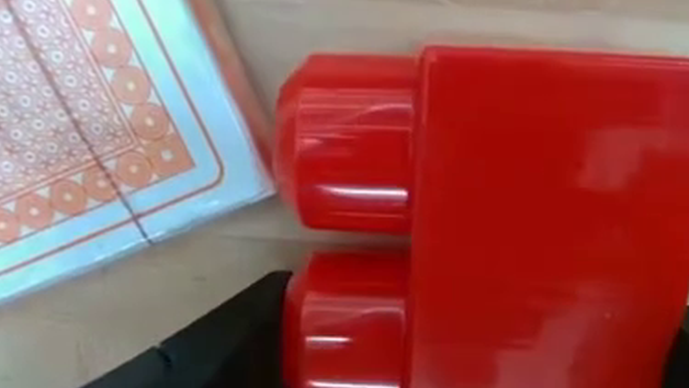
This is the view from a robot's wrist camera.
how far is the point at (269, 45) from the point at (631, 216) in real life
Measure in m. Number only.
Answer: 0.063
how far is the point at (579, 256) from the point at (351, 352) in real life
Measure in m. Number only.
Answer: 0.035
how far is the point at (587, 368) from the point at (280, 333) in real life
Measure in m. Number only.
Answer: 0.045
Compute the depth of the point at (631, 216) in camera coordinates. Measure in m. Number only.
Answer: 0.075
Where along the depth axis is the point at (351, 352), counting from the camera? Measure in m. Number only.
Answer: 0.088
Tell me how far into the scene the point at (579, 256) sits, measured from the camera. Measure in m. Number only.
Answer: 0.077
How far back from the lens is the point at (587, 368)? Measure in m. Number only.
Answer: 0.081
